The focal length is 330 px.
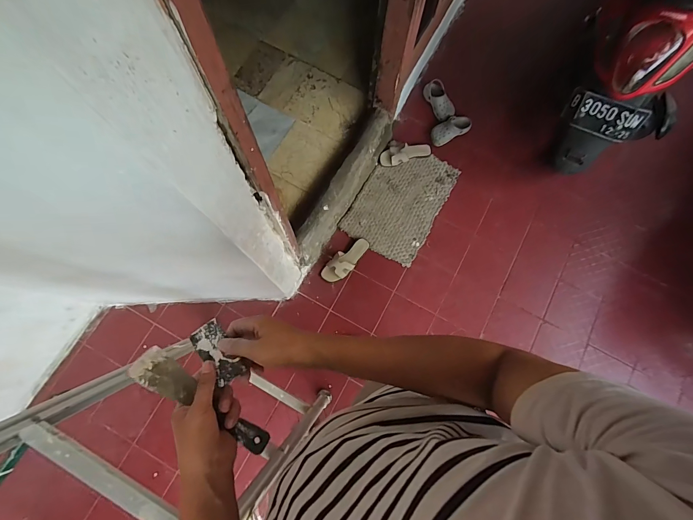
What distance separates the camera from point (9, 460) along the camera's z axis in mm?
632

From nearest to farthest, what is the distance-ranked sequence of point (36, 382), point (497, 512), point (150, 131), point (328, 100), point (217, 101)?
point (497, 512) < point (150, 131) < point (217, 101) < point (36, 382) < point (328, 100)

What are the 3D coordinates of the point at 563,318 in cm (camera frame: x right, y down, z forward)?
(94.0, 25.1, 144.1)

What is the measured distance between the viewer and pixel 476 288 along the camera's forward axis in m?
1.449

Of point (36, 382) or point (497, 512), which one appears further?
point (36, 382)

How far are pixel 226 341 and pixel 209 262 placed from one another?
0.979 m

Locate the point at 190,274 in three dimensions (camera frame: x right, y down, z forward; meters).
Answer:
(-0.639, 0.058, 1.363)

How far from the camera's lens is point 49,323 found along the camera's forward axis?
4.137 feet

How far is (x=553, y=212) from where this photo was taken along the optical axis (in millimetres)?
1682

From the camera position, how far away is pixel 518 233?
1531mm

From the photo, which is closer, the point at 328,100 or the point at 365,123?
the point at 365,123

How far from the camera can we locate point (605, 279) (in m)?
1.469

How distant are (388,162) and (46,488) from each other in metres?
1.929

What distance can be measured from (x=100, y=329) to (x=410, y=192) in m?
1.462

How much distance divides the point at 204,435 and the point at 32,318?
1.266 meters

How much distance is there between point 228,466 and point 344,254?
3.469 ft

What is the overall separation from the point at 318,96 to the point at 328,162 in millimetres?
429

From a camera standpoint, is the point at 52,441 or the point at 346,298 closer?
the point at 52,441

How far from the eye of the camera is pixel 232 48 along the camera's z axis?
1.706 metres

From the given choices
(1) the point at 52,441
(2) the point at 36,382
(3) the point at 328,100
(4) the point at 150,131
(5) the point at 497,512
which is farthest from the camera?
(3) the point at 328,100

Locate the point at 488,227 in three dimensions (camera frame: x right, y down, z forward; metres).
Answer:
(0.647, -0.147, 1.511)

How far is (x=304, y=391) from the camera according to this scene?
1.308 m

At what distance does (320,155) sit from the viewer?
162.5 cm
